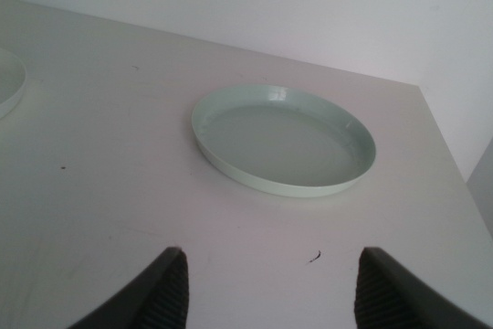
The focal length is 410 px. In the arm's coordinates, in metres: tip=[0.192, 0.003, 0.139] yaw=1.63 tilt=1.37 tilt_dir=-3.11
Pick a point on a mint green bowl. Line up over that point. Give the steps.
Mint green bowl: at (281, 137)
Going straight down, the gripper lands: below the image
Offset right in the image ~ 0.039 m
Offset up in the image ~ 0.299 m
Image right, in the arm's axes = (cos(yaw), sin(yaw)) = (cos(1.63), sin(1.63)) = (-0.059, 0.998)
Image up, in the arm's axes = (-sin(yaw), cos(yaw)) = (-0.998, -0.059)
Move = offset right * image right + offset up * image up = 0.039 * (-0.059, 0.998) + 0.299 * (-0.998, -0.059) = (-0.301, 0.021) m
Goal = tip + move = (0.192, 0.003) + (-0.301, 0.021) = (-0.109, 0.024) m
Distance to move = sqrt((-0.301)**2 + 0.021**2) = 0.302 m
Already lined up (within 0.02 m)? 0.302 >= 0.02, so no
